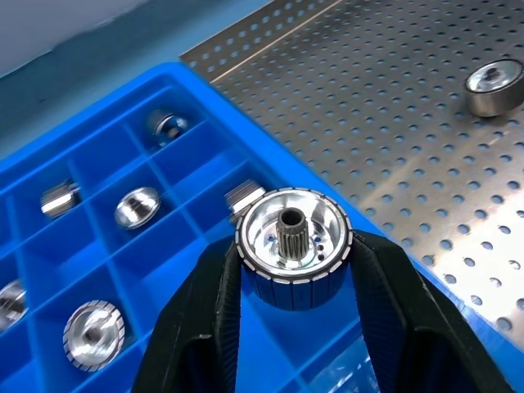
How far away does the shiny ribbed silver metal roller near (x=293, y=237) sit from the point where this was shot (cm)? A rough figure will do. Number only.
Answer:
9
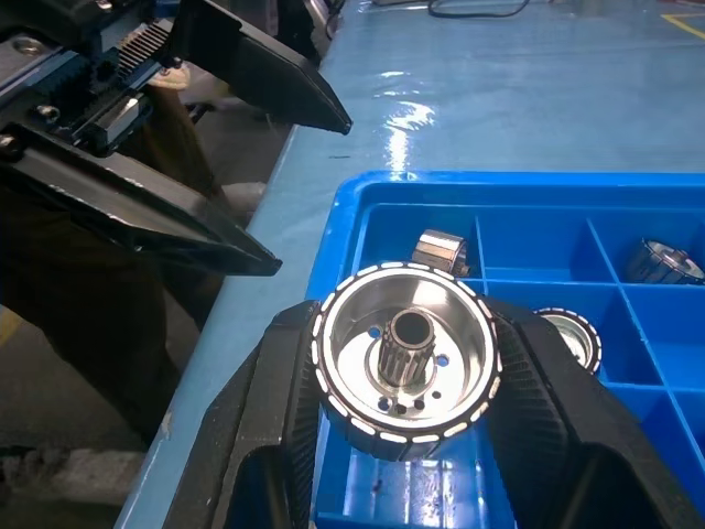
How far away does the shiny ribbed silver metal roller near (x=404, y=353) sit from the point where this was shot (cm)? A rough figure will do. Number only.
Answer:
8
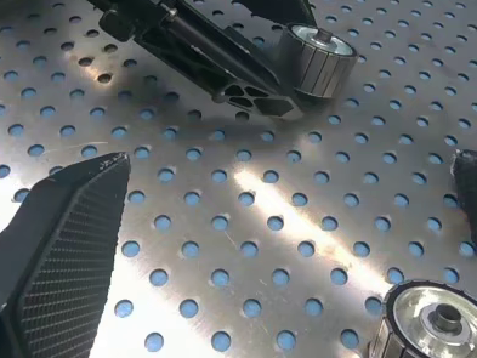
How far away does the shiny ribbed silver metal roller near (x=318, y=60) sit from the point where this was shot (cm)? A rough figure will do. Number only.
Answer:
22
